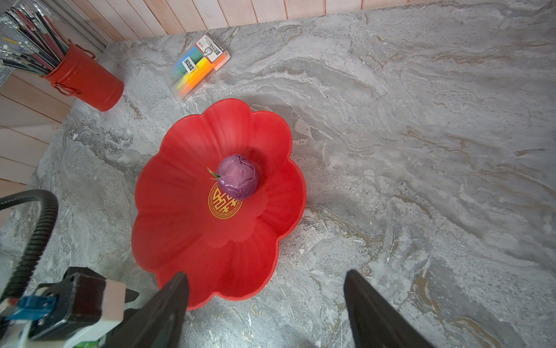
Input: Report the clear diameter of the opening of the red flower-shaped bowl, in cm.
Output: Around 23 centimetres
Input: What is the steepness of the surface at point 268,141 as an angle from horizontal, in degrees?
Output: Around 45 degrees
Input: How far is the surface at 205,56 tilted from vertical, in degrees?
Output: Around 89 degrees
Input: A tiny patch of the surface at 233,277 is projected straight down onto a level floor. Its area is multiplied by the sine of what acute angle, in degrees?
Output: Around 45 degrees
